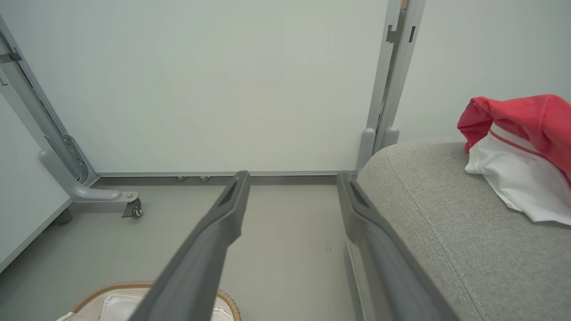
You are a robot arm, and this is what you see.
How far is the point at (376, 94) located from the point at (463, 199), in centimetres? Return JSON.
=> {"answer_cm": 42.1}
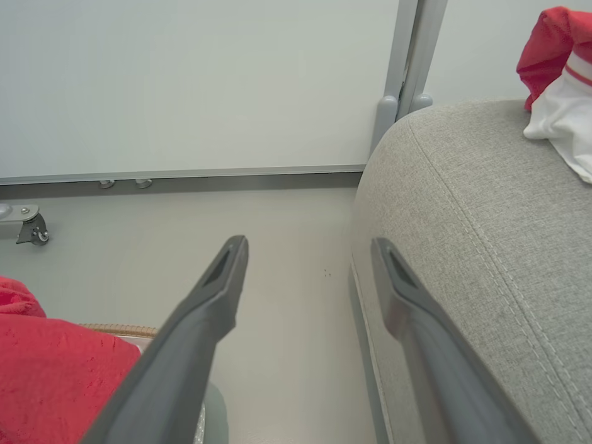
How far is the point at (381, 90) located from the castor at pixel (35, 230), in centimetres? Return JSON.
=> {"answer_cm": 76.7}
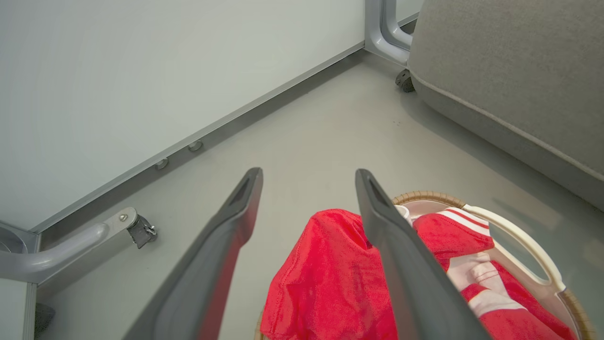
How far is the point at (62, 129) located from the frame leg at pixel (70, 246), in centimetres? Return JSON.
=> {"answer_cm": 22.7}
